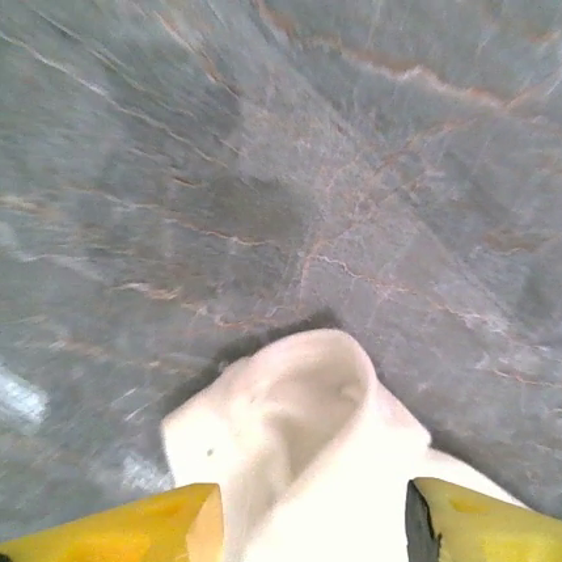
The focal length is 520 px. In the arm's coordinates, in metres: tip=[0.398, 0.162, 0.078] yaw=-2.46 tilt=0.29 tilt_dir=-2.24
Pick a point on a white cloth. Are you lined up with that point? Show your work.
White cloth: pixel (325, 418)
Spot straight below the gripper: (253, 357)
Offset right in the image: about 0.018 m
Offset up in the image: about -0.017 m
Image right, in the arm's axes = (cos(yaw), sin(yaw)) = (cos(-2.46), sin(-2.46)) = (-0.777, -0.630)
Image up, in the arm's axes = (-sin(yaw), cos(yaw)) = (0.630, -0.777)
Move = offset right * image right + offset up * image up = 0.018 * (-0.777, -0.630) + (-0.017) * (0.630, -0.777) = (-0.025, 0.002) m
New position = tip + move = (0.398, 0.162) + (-0.025, 0.002) = (0.373, 0.164) m
Length of the move = sqrt((-0.025)^2 + 0.002^2) = 0.025 m
Lined up (within 0.02 m)? 0.025 >= 0.02, so no
